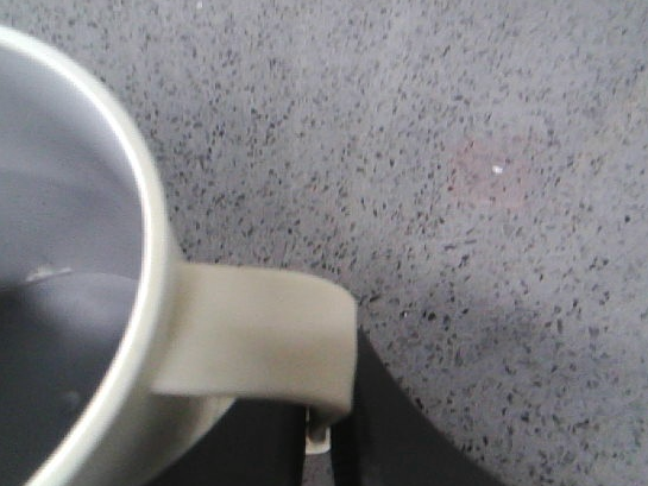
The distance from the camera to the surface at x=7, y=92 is 10.2 cm.
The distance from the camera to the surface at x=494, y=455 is 17.9 cm.
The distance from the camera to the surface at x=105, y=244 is 15.7 cm.
